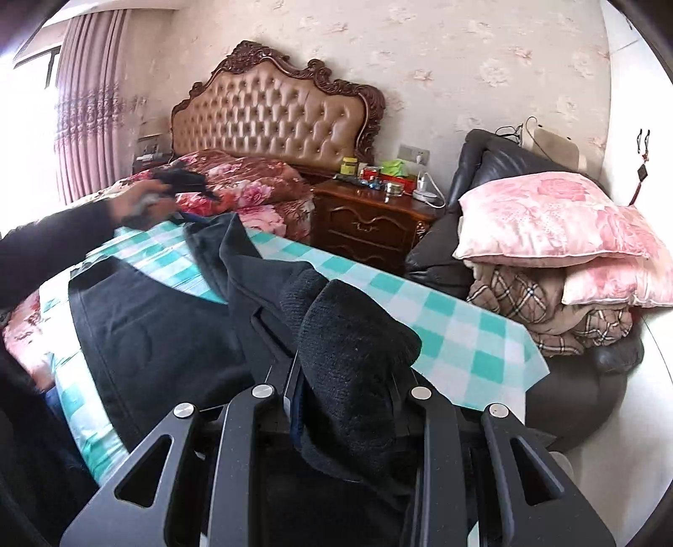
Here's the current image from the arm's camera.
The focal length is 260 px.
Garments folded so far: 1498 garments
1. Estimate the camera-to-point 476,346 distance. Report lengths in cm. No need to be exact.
37 cm
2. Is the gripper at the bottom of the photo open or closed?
It looks open.
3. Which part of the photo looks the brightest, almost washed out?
The window area at the left edge is the brightest and looks washed out.
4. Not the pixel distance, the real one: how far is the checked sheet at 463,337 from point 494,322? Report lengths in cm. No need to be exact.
10 cm
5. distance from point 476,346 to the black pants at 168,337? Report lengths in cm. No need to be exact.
49 cm
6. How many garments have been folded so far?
So far, 1498 garments have been folded.
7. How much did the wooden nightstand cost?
Can't tell from the photo.
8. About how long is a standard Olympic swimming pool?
A standard Olympic swimming pool is 50 metres long.
